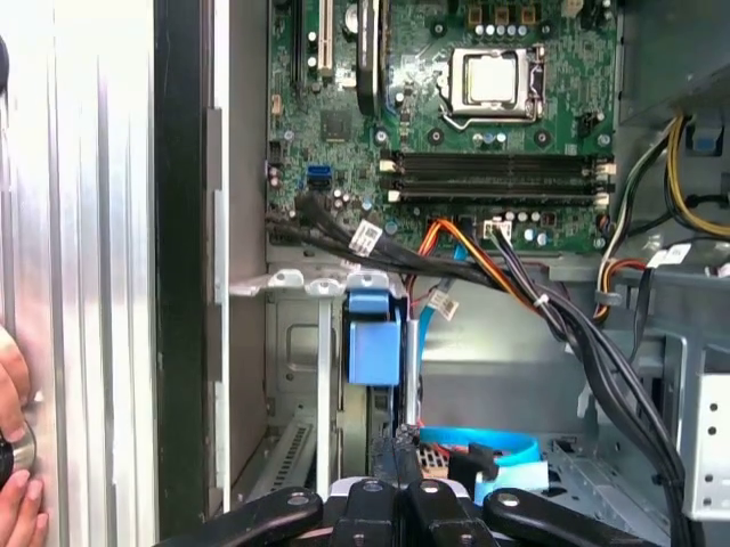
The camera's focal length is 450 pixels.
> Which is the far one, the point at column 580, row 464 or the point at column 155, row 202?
The point at column 580, row 464 is more distant.
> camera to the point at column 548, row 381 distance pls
Somewhere near 0.346m.
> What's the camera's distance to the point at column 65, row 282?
0.354m.
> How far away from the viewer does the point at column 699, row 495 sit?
It's about 0.183m away.
